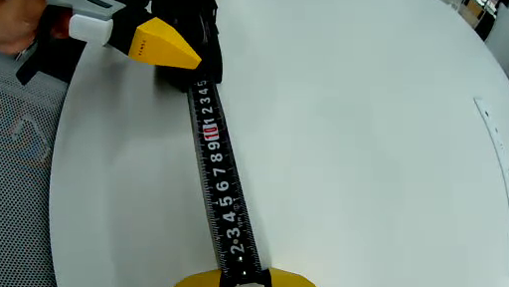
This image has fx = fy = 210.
### Looking at the picture, what's the actual width of the extended blade seen at (221,181) in inches? Just the number.
0.9

### How far is the extended blade seen at (221,181) from where the picture was taken in inches? Just the number.
4.9

